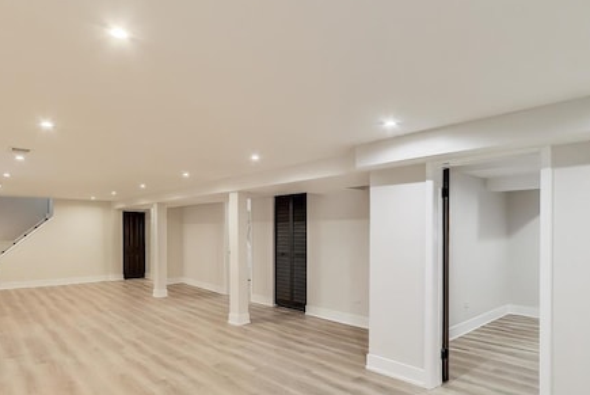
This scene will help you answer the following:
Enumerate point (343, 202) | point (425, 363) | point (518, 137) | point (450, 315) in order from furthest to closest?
point (343, 202)
point (450, 315)
point (425, 363)
point (518, 137)

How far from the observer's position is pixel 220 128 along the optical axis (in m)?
3.39

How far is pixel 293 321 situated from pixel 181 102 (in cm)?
448

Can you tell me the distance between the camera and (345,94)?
2561 mm

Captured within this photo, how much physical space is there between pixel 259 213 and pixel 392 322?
4512 mm

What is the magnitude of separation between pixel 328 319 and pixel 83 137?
15.0 feet

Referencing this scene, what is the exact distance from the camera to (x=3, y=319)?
20.6ft

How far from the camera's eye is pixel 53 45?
1.90m

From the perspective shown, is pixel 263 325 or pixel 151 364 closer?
pixel 151 364

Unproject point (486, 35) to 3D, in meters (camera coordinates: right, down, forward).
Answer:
(0.90, -0.75, 1.81)

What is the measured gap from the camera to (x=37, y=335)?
5268 mm

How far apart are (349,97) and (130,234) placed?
10361 mm

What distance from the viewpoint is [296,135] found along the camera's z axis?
3.59 metres

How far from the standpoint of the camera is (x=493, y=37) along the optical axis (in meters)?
1.82

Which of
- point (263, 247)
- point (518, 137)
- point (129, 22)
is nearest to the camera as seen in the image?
point (129, 22)

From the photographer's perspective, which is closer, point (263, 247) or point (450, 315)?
point (450, 315)

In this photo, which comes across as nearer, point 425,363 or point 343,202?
point 425,363

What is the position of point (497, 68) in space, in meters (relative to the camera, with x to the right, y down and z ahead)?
(1.14, -0.72, 2.16)

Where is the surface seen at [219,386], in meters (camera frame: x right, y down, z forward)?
(-0.76, 1.88, 3.49)

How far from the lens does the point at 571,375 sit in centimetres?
269

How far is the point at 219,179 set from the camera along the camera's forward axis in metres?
6.49

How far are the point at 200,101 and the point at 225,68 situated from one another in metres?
0.60

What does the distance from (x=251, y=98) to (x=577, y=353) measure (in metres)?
3.08
